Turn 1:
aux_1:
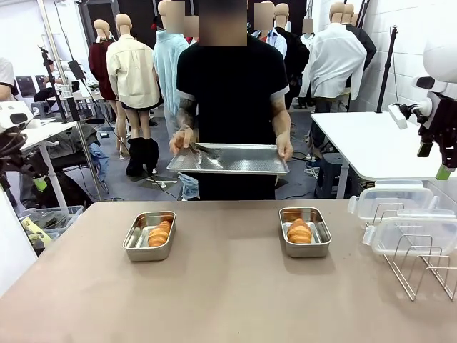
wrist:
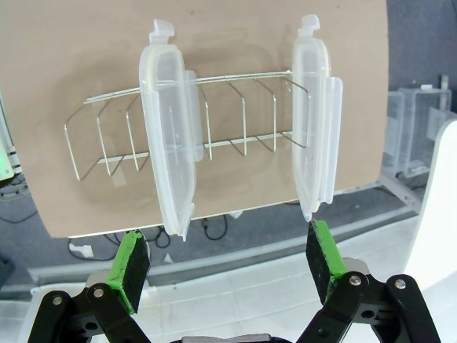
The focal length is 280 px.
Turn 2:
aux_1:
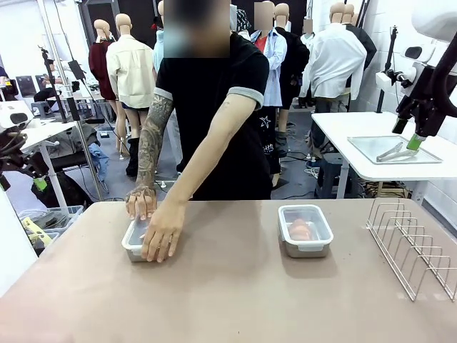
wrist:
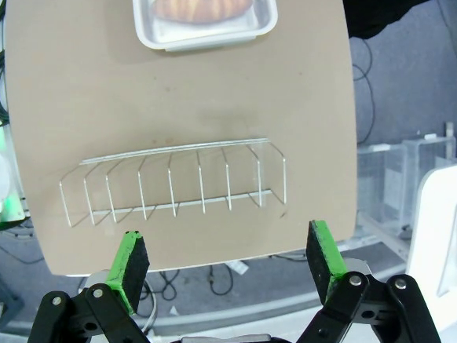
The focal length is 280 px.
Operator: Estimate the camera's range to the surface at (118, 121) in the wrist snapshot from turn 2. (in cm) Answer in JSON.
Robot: {"answer_cm": 41}
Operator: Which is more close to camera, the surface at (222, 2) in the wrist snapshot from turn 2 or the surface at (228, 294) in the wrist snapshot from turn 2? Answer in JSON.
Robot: {"answer": "surface at (222, 2) in the wrist snapshot from turn 2"}
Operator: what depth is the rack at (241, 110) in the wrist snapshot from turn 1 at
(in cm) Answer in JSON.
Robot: {"answer_cm": 39}
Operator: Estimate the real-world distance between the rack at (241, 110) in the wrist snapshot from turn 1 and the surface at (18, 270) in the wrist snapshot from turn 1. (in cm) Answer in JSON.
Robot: {"answer_cm": 192}
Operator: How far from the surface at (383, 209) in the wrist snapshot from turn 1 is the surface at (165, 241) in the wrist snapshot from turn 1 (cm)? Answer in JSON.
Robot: {"answer_cm": 147}
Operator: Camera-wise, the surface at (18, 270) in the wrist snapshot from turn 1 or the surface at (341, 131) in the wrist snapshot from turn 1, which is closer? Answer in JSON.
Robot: {"answer": "surface at (341, 131) in the wrist snapshot from turn 1"}
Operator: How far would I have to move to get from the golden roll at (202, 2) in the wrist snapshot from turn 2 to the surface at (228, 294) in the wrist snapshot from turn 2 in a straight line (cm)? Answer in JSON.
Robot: {"answer_cm": 154}
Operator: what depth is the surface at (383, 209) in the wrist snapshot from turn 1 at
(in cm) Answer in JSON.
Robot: {"answer_cm": 179}
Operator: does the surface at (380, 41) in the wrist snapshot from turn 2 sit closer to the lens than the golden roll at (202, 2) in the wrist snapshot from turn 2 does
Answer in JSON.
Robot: {"answer": false}
